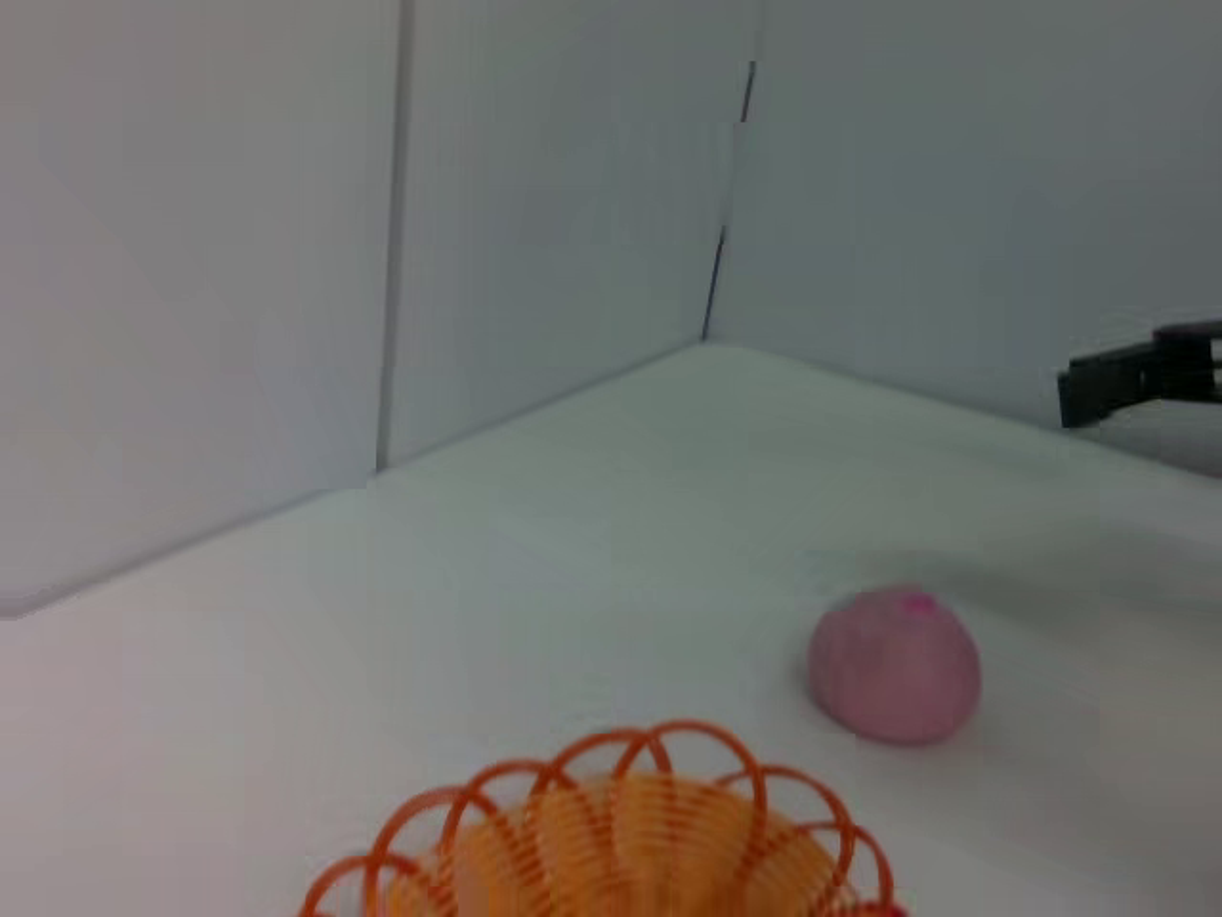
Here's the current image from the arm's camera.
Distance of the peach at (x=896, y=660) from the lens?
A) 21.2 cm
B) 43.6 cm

B) 43.6 cm

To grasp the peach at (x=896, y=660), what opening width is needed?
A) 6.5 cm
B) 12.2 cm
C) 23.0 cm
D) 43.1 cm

A) 6.5 cm

